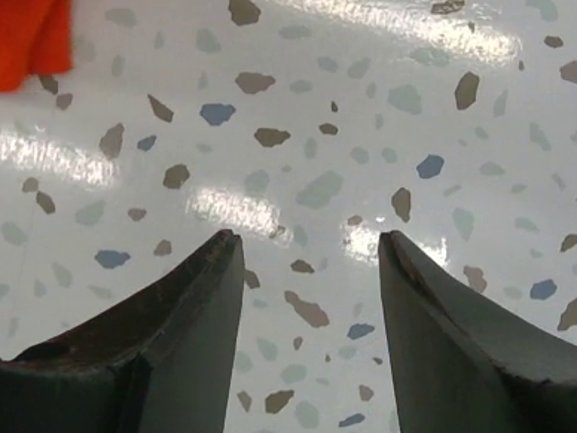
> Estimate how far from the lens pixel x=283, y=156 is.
32.3cm from the camera.
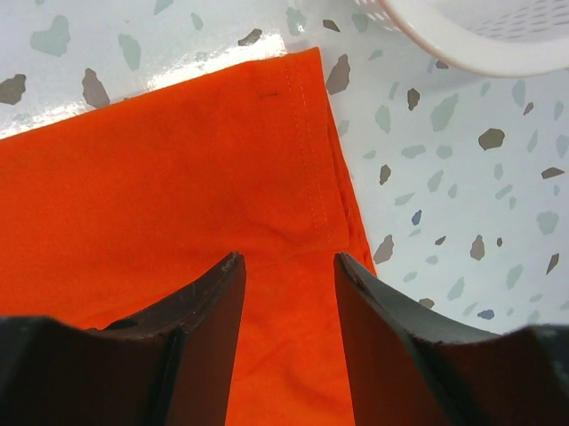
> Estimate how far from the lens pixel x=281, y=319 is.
24.4cm from the camera.
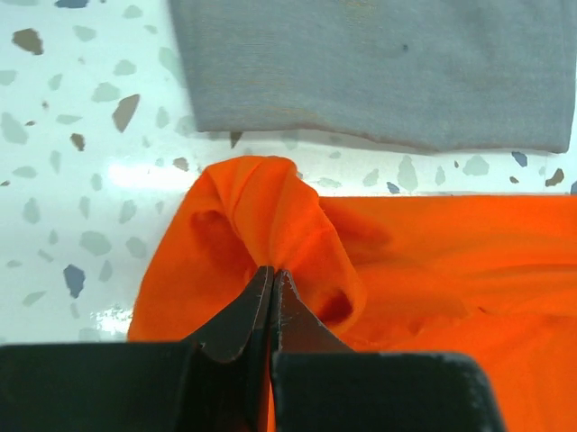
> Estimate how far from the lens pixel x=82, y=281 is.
23.0cm from the camera.
